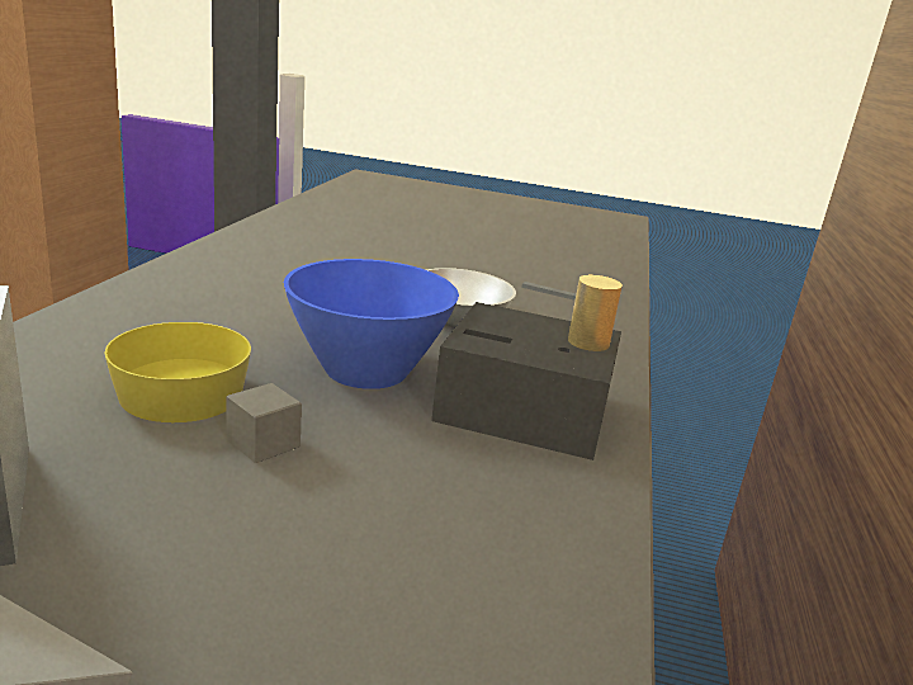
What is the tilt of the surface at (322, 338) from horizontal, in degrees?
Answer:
about 65 degrees
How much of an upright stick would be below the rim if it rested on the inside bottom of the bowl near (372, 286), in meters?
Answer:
about 0.07 metres
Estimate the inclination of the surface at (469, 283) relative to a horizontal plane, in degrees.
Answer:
about 61 degrees
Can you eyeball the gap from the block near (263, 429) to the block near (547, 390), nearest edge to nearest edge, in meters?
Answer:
about 0.10 metres
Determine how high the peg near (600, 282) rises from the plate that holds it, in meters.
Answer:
about 0.05 metres
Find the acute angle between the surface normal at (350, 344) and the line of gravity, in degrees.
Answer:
about 66 degrees
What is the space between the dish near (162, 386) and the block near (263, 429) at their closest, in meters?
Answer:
about 0.03 metres
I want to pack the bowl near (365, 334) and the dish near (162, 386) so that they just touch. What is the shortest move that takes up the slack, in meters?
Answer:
about 0.04 metres
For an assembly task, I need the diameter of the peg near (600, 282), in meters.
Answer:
about 0.03 metres
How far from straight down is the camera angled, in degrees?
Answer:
about 67 degrees
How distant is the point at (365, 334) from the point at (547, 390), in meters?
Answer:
about 0.14 metres
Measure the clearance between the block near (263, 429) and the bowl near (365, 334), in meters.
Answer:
about 0.06 metres
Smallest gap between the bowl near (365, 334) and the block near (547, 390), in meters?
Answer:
about 0.01 metres
